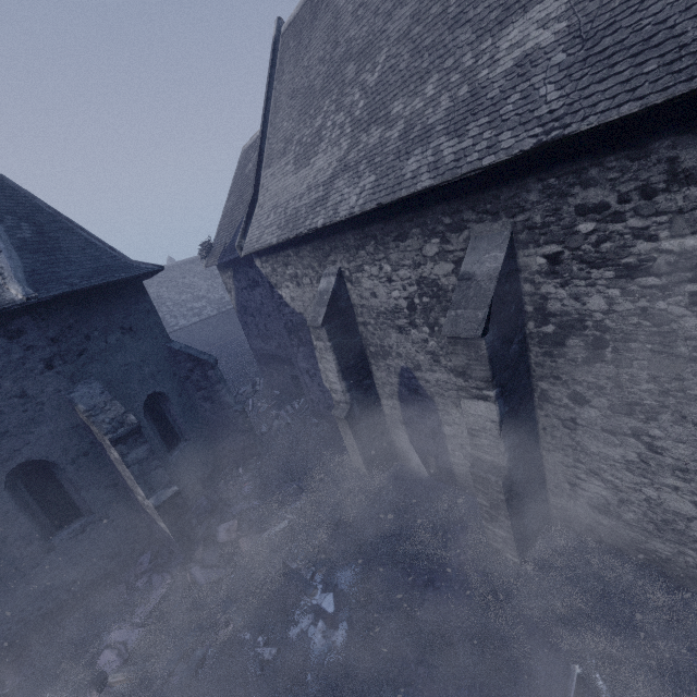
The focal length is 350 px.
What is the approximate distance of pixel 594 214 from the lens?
4.20 m

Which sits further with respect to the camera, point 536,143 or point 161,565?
point 161,565

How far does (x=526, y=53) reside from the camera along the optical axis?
4.40 metres

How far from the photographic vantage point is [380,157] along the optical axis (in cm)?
641

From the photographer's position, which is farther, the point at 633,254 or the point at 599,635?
the point at 599,635

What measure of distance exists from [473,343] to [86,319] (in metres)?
9.01

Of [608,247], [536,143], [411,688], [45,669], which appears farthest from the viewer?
[45,669]

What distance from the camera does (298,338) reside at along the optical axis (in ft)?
39.2

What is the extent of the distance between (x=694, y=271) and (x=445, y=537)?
6.42 m

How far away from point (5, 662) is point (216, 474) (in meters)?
5.71

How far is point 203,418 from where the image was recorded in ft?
37.8

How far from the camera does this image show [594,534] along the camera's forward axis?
6148mm

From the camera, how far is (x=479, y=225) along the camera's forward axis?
5.35m

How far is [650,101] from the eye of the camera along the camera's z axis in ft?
10.2

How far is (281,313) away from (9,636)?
10173 mm

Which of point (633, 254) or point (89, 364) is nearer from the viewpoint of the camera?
point (633, 254)

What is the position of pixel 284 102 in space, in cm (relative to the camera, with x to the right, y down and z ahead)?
(-198, -761, 1080)

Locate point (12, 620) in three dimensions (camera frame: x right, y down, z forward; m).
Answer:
(-7.38, 5.97, 7.65)

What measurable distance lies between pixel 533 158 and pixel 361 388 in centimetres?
627

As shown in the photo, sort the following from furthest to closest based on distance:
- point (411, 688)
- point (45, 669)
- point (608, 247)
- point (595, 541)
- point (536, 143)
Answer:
point (45, 669) > point (595, 541) > point (411, 688) > point (608, 247) > point (536, 143)

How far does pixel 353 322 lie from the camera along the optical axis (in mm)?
8883

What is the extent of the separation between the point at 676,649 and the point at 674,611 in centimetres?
63

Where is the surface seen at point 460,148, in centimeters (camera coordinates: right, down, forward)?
(155, -277, 484)
